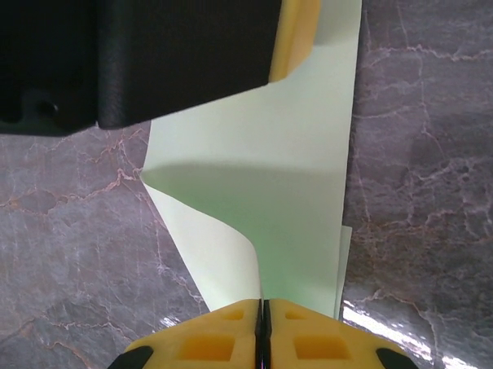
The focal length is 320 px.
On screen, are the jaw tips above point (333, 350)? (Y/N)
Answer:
Y
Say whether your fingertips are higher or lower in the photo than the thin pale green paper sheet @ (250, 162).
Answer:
lower
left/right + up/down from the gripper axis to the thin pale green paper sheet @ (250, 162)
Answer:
left 0.5 centimeters / up 3.3 centimeters
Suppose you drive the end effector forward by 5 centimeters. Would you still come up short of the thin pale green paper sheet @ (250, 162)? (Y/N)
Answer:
N
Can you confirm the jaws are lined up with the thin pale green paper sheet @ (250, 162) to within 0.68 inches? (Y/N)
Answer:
N
